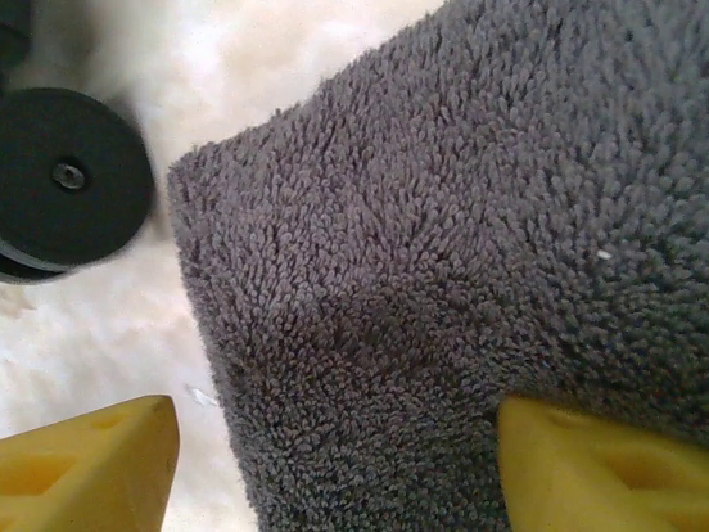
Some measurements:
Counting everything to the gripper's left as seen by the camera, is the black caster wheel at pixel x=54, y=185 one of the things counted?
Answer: yes
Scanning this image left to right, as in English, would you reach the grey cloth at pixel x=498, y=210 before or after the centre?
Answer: after
